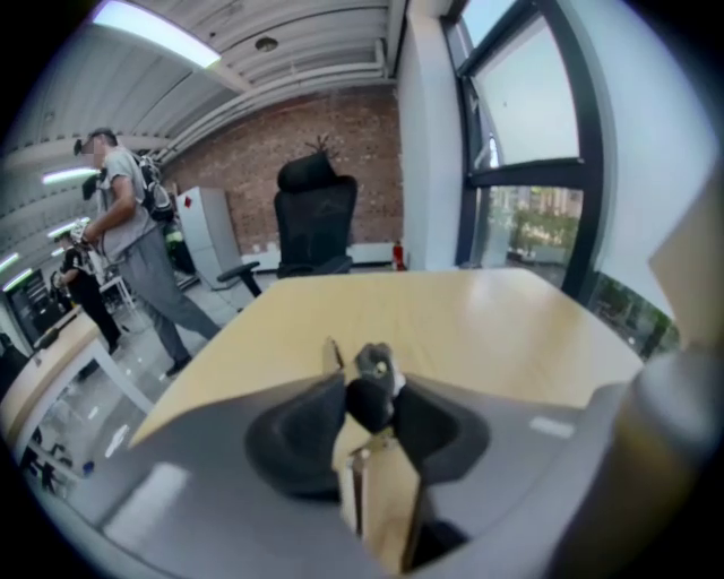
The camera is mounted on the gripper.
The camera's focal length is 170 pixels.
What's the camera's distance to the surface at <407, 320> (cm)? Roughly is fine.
21
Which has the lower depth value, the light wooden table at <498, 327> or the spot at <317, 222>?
light wooden table
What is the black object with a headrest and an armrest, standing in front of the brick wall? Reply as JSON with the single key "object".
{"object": "office chair"}
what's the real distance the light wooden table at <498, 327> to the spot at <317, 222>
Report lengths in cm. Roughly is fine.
83
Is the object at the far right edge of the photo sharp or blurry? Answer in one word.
Blurry
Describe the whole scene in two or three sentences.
A wrist or hand-held gripper with dark jaws points across a light wooden table in an office-like room. Behind the table are a black office chair, a brick wall and a pale cabinet, with a dark-framed window on the right. On the left, a person in a cap and backpack walks by, with another person in dark clothes farther back.
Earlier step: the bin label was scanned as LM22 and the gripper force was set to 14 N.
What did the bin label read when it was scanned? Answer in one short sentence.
The bin label read LM22.
